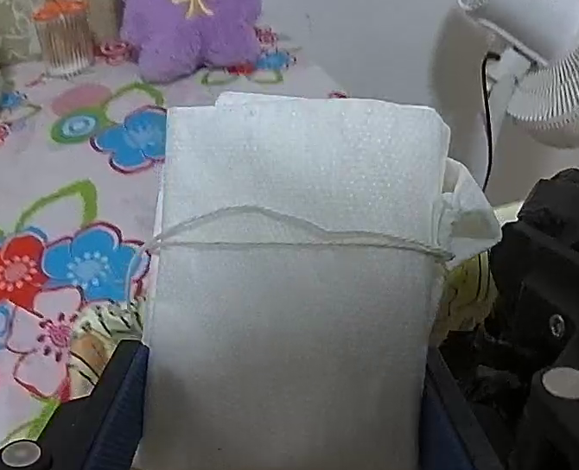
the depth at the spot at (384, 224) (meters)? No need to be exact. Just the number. 0.10
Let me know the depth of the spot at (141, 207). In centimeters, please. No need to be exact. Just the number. 34
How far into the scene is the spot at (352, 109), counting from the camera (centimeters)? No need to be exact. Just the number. 11
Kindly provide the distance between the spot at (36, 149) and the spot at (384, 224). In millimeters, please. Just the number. 377
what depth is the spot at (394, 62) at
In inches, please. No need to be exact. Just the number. 30
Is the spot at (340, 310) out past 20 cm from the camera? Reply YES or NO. NO
